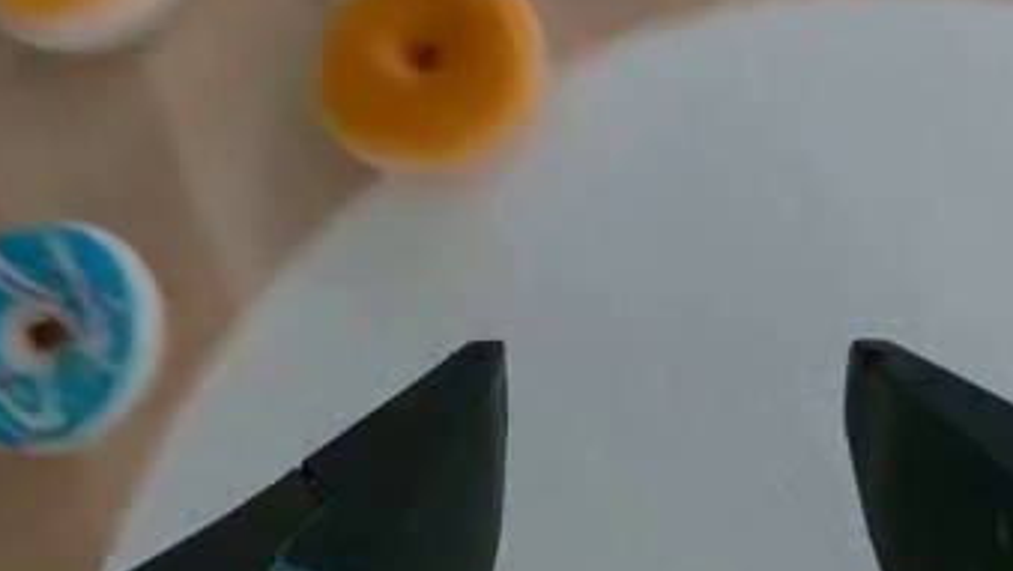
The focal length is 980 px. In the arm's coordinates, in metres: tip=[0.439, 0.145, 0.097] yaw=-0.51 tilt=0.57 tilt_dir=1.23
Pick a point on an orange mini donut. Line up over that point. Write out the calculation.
Orange mini donut: pixel (434, 43)
Spot straight below the gripper: (706, 410)
Offset right in the picture: about -0.057 m
Offset up in the picture: about 0.078 m
Picture right, in the arm's axes = (cos(yaw), sin(yaw)) = (cos(-0.51), sin(-0.51)) = (0.873, -0.488)
Picture up, in the arm's axes = (-sin(yaw), cos(yaw)) = (0.488, 0.873)
Move = offset right * picture right + offset up * picture up = -0.057 * (0.873, -0.488) + 0.078 * (0.488, 0.873) = (-0.012, 0.096) m
Goal = tip + move = (0.439, 0.145) + (-0.012, 0.096) = (0.427, 0.241) m
Distance to move = sqrt((-0.012)^2 + 0.096^2) = 0.097 m
Lined up already (within 0.02 m)? 0.097 >= 0.02, so no
